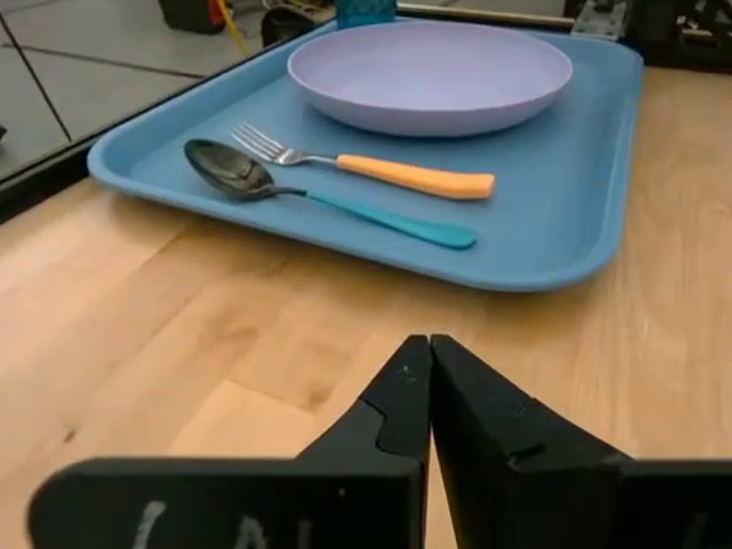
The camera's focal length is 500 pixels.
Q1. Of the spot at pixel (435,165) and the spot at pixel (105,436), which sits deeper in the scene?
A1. The spot at pixel (435,165) sits farther back.

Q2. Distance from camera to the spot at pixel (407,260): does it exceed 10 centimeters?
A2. yes

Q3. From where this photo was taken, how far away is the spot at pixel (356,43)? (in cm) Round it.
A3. It's about 52 centimeters away.

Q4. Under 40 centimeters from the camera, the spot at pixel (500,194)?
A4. yes

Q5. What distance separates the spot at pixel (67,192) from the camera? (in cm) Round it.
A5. The spot at pixel (67,192) sits about 36 centimeters away.

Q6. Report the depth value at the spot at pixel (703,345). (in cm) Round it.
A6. The depth is 23 centimeters.

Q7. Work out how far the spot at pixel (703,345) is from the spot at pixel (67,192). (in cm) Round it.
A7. Just about 41 centimeters.

